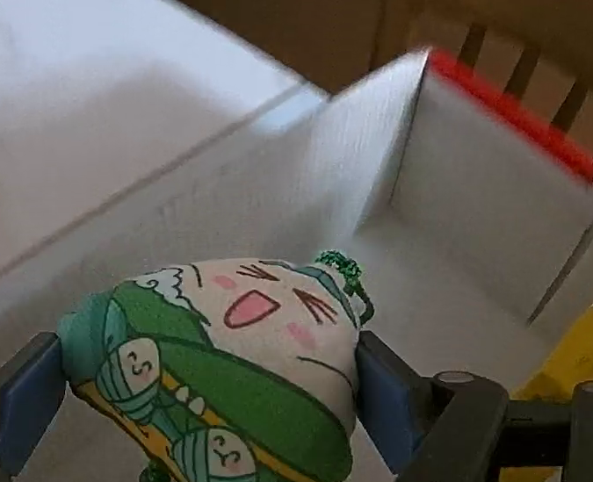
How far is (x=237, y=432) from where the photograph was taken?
122mm

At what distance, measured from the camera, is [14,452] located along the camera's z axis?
0.10 m

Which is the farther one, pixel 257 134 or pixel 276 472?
pixel 257 134

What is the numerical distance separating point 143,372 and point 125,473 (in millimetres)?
161

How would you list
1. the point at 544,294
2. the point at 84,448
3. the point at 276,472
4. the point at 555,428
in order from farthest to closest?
1. the point at 544,294
2. the point at 84,448
3. the point at 276,472
4. the point at 555,428

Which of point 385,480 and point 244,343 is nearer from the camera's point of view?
point 244,343

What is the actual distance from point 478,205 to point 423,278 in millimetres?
52

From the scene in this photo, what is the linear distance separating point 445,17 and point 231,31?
1.24 m

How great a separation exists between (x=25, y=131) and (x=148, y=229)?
210mm

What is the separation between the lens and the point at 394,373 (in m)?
0.12

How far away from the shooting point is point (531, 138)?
264 millimetres

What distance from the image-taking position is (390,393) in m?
0.12

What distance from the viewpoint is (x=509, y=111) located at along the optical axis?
26.6 centimetres

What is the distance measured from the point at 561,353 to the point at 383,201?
177 millimetres

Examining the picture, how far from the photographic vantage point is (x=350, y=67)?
1.69 metres

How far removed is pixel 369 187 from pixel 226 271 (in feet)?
0.67

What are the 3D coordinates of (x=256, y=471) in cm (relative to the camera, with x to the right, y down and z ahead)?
(-0.7, 4.4, 12.2)

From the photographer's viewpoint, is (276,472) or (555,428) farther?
(276,472)

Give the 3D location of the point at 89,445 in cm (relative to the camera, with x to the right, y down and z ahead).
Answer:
(-8.8, 9.1, 26.9)

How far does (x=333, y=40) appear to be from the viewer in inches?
68.63

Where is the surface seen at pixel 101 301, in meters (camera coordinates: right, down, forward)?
(-0.042, 0.013, 0.138)

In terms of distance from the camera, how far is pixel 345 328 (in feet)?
0.46

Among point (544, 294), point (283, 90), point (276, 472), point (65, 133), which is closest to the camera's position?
point (276, 472)
